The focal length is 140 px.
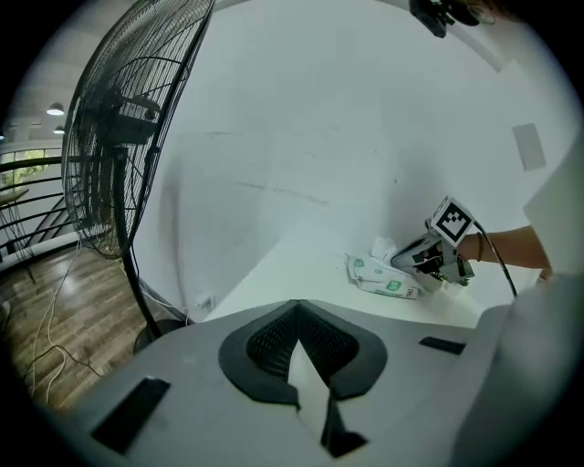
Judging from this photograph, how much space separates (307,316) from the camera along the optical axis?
3.55 inches

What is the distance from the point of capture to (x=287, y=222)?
0.387 meters

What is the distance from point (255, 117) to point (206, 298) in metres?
0.726

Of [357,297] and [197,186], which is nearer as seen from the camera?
[357,297]

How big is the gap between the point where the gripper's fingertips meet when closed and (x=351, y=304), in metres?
0.147

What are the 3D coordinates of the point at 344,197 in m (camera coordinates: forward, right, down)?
(0.346, 0.132, -0.096)

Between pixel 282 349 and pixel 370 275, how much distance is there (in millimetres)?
227

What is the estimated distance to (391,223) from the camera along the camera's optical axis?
0.337 meters

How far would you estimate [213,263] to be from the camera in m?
0.471

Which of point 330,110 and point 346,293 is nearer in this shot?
point 346,293

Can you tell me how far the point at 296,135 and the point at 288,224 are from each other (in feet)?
0.823

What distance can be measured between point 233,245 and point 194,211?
20.1cm

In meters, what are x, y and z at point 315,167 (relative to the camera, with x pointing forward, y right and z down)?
(0.341, 0.055, -0.176)

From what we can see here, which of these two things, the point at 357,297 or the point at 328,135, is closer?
the point at 357,297

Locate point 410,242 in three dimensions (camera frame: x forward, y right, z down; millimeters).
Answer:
(335, 340, 24)

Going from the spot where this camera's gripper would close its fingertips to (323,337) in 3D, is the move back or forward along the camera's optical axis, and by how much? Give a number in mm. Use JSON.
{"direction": "back", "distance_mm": 36}

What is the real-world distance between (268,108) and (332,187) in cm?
30.2

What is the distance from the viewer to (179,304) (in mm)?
602

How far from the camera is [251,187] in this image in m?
0.382

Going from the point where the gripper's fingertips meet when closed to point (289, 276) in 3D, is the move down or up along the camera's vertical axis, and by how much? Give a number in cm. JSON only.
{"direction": "down", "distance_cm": 2.5}

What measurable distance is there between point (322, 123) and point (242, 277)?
544 mm

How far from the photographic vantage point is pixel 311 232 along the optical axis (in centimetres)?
38.2

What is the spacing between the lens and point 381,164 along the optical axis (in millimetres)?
307

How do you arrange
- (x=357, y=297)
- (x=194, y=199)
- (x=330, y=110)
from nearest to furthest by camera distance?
(x=357, y=297)
(x=330, y=110)
(x=194, y=199)

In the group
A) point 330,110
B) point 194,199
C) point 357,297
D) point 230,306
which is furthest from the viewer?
point 194,199

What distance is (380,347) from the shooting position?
0.047 metres

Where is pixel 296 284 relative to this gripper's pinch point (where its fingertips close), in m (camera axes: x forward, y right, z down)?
(0.117, -0.005, 0.033)
